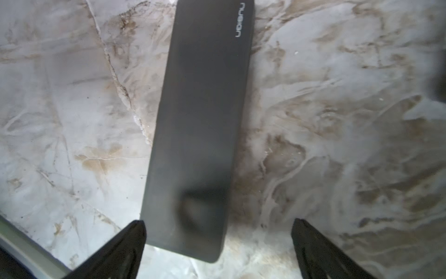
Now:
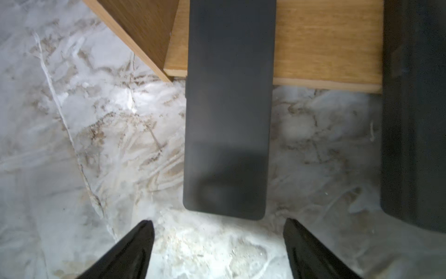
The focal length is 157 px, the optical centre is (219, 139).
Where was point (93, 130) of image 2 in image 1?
[123, 19]
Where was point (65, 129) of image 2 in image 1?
[92, 16]
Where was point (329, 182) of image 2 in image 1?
[387, 88]
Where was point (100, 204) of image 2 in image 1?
[127, 94]
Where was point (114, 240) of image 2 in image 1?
[141, 130]
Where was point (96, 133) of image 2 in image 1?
[127, 23]
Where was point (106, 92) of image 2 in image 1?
out of view
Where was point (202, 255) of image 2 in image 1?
hidden
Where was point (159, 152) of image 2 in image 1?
hidden
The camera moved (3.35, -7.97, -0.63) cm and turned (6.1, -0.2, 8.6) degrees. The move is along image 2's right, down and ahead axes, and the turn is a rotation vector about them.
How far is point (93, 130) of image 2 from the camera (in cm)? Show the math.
In image 1: (123, 19)
Lens distortion: small, but non-square pixels can throw off triangulation
Depth ≈ 19.7 cm
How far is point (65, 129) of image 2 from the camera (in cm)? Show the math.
In image 1: (92, 16)
Lens distortion: small, but non-square pixels can throw off triangulation
Depth ≈ 20.6 cm
